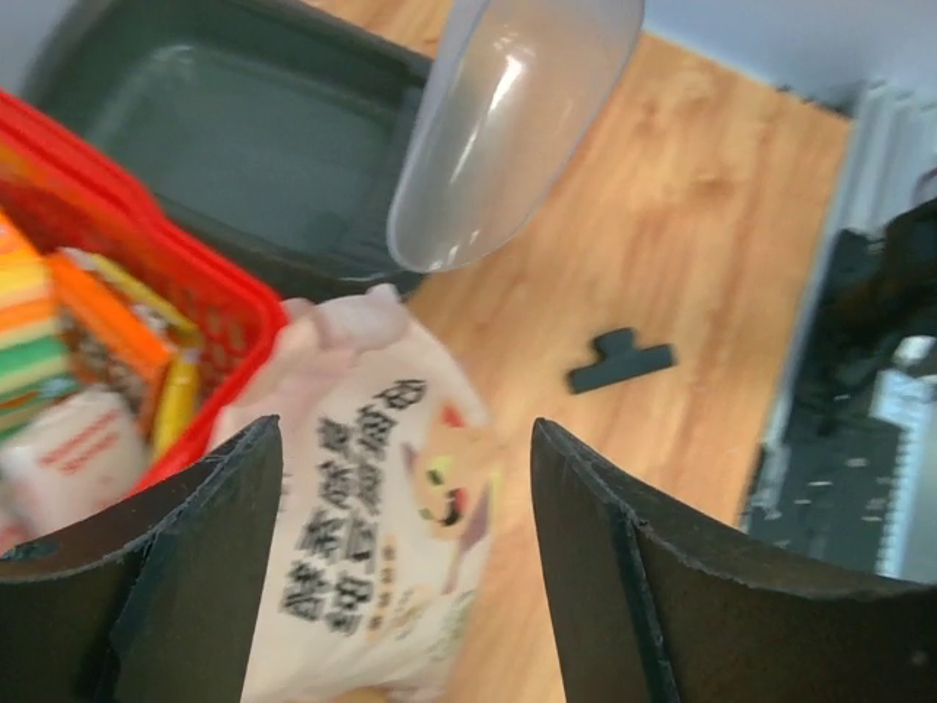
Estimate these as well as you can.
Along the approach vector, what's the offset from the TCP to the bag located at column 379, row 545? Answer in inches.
2.1in along the approach axis.
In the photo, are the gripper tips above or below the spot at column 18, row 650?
In the photo, the gripper tips are above the spot at column 18, row 650.
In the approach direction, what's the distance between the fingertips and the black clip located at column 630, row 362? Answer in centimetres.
Approx. 26.2cm.
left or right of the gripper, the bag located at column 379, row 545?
Pretty sure it's left.
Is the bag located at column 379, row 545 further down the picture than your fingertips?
Yes.
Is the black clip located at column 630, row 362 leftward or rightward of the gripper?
Right, no doubt.
